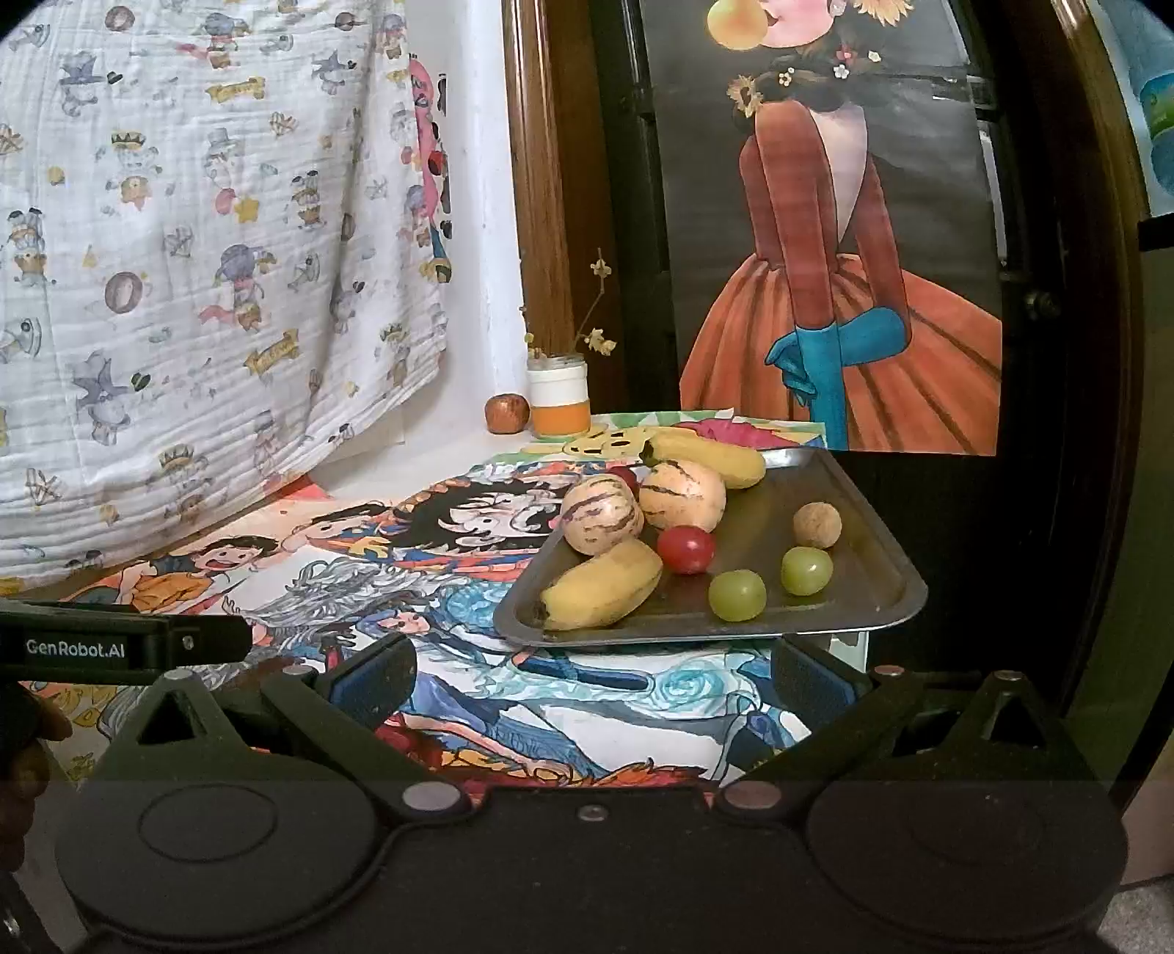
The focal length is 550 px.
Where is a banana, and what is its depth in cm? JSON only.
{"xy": [606, 588], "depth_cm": 24.1}
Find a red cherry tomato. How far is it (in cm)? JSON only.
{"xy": [687, 549], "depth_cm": 29.2}
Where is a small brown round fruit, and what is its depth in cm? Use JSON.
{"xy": [817, 523], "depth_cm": 29.2}
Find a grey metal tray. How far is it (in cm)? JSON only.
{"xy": [866, 588], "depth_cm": 24.6}
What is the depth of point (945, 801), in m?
0.047
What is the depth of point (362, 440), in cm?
60.4
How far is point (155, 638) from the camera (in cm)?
12.4
